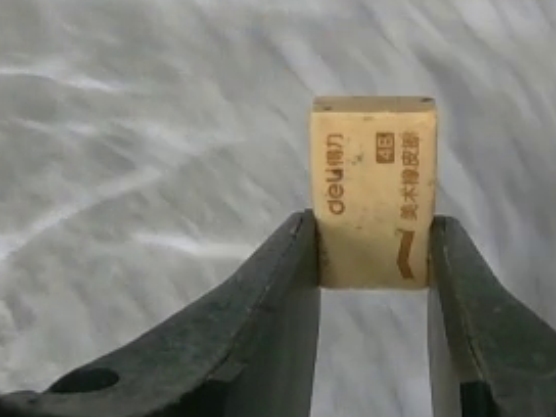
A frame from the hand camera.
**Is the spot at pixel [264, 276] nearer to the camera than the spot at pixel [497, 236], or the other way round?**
The spot at pixel [264, 276]

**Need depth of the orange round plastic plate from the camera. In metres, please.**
Orange round plastic plate not visible

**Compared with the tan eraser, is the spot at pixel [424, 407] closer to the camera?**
No

